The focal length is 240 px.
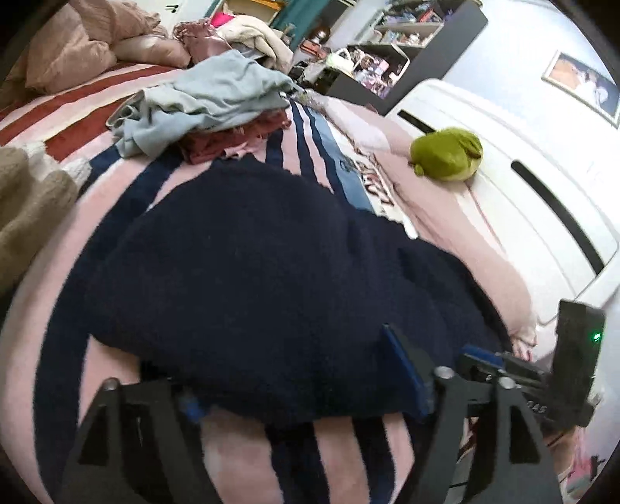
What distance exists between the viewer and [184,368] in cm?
8.4

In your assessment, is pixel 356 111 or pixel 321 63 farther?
pixel 321 63

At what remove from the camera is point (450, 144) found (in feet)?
1.994

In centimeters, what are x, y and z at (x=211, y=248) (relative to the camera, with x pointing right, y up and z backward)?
(-5.6, 0.8, -13.1)

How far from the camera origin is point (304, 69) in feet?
4.996

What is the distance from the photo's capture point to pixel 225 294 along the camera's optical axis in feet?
0.387

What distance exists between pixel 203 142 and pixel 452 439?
334 millimetres

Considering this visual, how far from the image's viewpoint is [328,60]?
56.46 inches

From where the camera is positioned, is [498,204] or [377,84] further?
[377,84]

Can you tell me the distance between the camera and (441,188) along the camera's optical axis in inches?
25.53

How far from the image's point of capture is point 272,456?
10.2 cm

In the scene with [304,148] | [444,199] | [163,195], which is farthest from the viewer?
[444,199]

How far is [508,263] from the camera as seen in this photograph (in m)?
0.459

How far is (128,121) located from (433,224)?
0.565m

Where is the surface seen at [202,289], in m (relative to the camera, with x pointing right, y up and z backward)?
(-0.054, -0.014, -0.114)

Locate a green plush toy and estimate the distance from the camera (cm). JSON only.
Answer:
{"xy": [447, 155], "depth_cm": 59.6}

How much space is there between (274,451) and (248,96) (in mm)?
386

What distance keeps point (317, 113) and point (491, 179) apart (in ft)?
2.669
